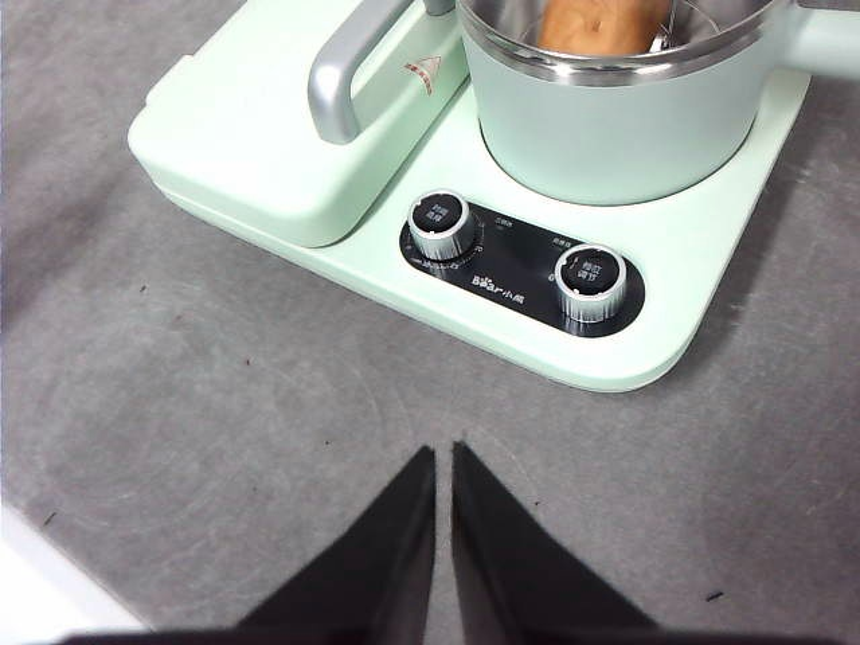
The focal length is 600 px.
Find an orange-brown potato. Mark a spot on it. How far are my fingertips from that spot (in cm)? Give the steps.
Where the fingertips would meet: pixel (445, 466), depth ≈ 12.3 cm
Orange-brown potato: pixel (586, 27), depth ≈ 28.6 cm
Forward = object depth - fingertip depth = 28.6 - 12.3 = 16.3 cm
Right of the fingertips ≈ 6.7 cm
Down from the fingertips ≈ -16.7 cm
Total distance = sqrt(forward^2 + right^2 + down^2) = sqrt(16.3^2 + 6.7^2 + (-16.7)^2) = 24.3 cm
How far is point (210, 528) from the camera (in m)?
0.336
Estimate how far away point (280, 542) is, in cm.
32.5
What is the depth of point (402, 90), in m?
0.346
